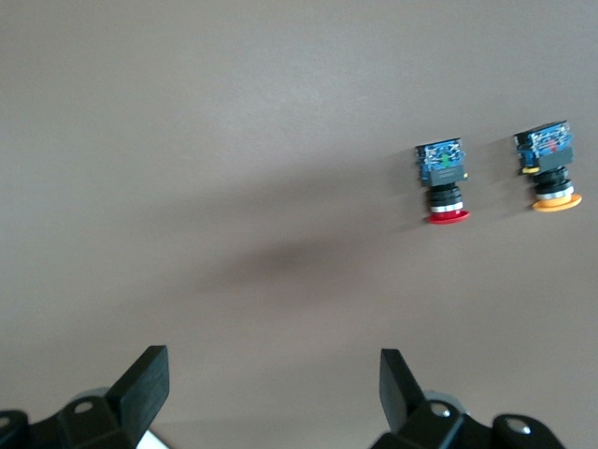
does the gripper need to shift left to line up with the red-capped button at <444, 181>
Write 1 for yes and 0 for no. 0
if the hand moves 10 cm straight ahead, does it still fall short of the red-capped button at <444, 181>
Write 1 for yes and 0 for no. 1
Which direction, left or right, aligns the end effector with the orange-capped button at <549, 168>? I'd say right.
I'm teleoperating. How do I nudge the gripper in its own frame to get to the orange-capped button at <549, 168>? Move 24.2 cm right, 9.2 cm up and 17.7 cm forward.
